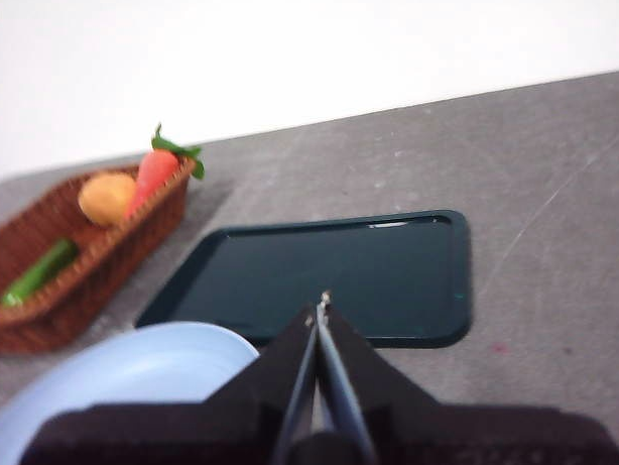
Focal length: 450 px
Prompt: the depth at the dark rectangular tray @ (340, 274) (mm)? Just the number.
Response: 376

Prompt: Could you check if the basket @ (99, 264) is closer to the camera than 190 millimetres? Return a boolean.
Response: False

Prompt: What's the length of the vector from the blue plate @ (79, 385) to the pepper @ (40, 274) (mm)? Just the number.
Response: 153

Prompt: Work out whether pixel (98, 249) or the blue plate @ (79, 385) is the more distant one.
Response: pixel (98, 249)

Prompt: Tell me the distance from the viewpoint to the pepper @ (40, 274). Use mm. Just the number.
Response: 434

